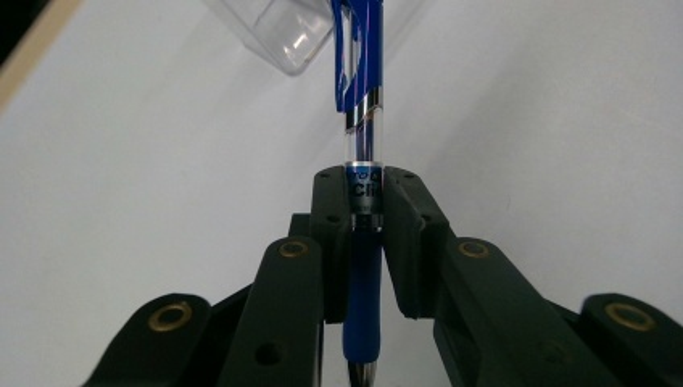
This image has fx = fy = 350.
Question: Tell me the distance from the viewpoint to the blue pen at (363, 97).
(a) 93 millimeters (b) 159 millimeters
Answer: (a) 93 millimeters

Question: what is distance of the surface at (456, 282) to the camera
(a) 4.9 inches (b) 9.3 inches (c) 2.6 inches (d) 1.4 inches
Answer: (c) 2.6 inches

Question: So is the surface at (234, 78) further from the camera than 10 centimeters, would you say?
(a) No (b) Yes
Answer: (b) Yes

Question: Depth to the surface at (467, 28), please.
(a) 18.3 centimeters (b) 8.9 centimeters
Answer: (a) 18.3 centimeters

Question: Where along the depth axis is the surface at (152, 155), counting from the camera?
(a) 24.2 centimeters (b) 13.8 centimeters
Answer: (a) 24.2 centimeters

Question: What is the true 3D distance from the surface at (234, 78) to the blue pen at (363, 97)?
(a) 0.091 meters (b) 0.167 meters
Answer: (b) 0.167 meters

